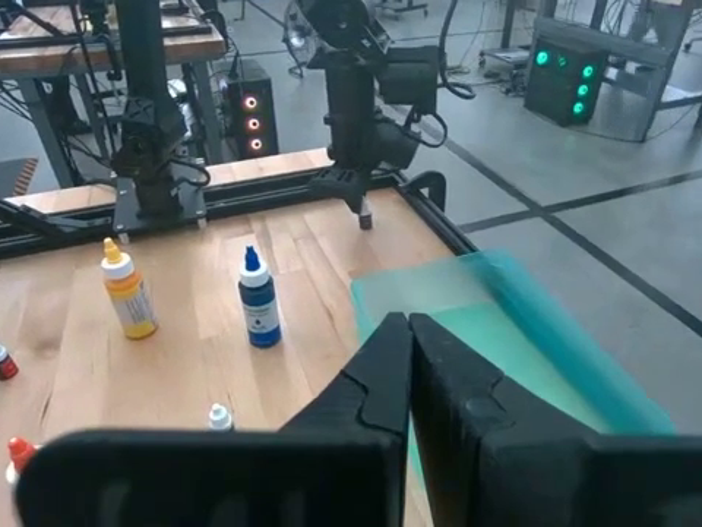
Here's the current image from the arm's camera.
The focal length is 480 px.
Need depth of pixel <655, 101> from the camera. The distance between the camera and pixel <655, 101> comes out to 3107 millimetres.
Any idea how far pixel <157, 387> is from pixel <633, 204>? Straight-line distance, pixel <157, 387> to pixel <633, 204>: 2690 millimetres.
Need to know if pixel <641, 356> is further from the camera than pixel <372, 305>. yes
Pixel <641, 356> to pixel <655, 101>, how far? A string stretched from pixel <641, 356> to pixel <655, 101> would measure 2297 millimetres.
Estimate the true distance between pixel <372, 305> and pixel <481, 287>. The straight-line distance between pixel <372, 305> and pixel <481, 287> is 133 millimetres.
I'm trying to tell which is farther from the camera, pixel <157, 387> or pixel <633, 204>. Of pixel <157, 387> and pixel <633, 204>, the camera is farther from pixel <633, 204>.
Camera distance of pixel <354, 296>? The picture puts pixel <354, 296> at a depth of 484 millimetres.
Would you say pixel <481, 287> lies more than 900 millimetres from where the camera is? no
